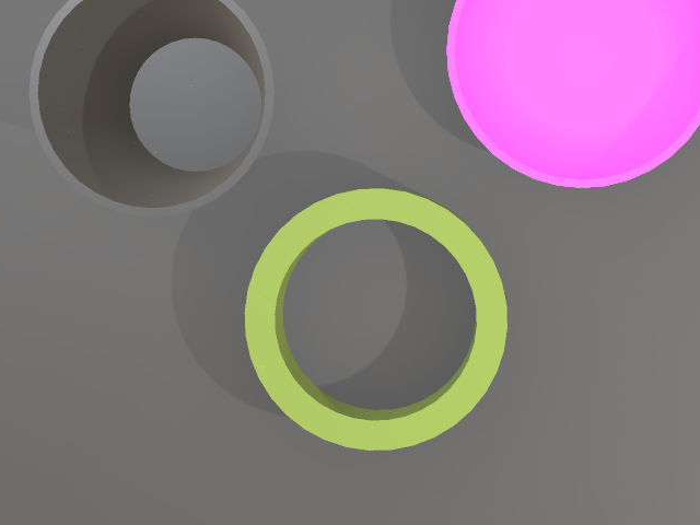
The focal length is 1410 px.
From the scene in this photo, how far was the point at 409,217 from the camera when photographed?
1.730 feet

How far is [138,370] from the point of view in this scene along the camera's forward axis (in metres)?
0.563

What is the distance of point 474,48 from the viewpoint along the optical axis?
0.535 metres

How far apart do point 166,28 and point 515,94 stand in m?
0.135

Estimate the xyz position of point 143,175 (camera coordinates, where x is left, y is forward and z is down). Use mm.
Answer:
(76, 523, -32)

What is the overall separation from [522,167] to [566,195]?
0.093 ft

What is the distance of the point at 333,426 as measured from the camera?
0.534 metres

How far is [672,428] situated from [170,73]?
0.784 ft

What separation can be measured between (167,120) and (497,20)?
13.3 centimetres

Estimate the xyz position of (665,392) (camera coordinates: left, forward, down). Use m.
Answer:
(-0.123, 0.548, 0.050)

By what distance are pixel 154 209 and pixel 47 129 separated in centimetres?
4.5

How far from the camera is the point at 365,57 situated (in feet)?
1.801

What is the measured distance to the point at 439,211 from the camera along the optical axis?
526mm

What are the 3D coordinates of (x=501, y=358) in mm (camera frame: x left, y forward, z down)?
(-57, 528, 36)

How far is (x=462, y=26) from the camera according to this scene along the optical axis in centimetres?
52.9

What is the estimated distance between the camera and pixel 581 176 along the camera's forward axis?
20.78 inches

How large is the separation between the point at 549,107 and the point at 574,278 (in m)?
0.067

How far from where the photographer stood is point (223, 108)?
550 millimetres
